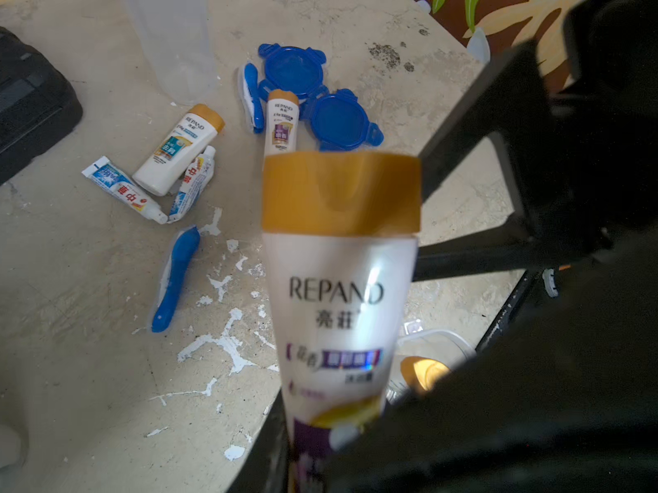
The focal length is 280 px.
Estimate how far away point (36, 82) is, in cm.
26.7
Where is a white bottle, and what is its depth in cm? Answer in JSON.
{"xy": [201, 124], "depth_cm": 33.1}
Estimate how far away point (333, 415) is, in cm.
6.3
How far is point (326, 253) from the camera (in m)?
0.06
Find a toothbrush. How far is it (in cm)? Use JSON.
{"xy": [187, 241], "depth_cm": 29.4}
